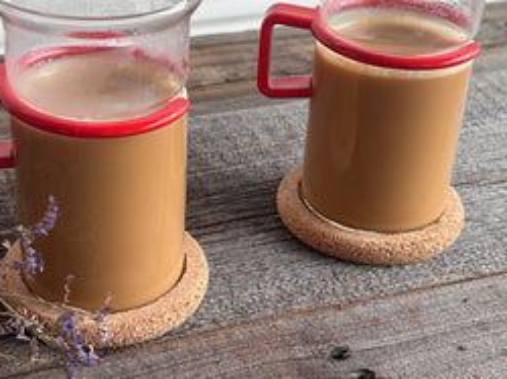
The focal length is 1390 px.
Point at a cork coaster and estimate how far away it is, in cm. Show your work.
Position in the image: (116, 319)
Endpoints: (1, 292), (201, 300)
Span in the image = √((201 − 1)² + (300 − 292)²) = 200 px
Real span ≈ 8.5 cm
Distance = focal length × real span / span in the image = 1390 × 8.5 / 200 = 59.1 cm
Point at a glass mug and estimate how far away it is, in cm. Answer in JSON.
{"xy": [90, 112], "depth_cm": 54.9}
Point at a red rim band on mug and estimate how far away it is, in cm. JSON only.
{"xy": [27, 114], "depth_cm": 54.4}
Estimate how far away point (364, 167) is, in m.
0.630
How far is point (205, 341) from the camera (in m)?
0.589
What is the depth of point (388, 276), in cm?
63.5
